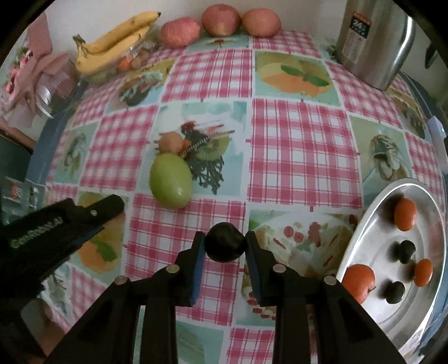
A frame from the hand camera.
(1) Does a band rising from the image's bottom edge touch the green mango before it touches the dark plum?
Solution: No.
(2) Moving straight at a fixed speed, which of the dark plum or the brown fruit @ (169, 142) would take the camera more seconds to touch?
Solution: The brown fruit.
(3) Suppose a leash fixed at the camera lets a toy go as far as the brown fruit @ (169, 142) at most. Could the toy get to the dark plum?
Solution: Yes.
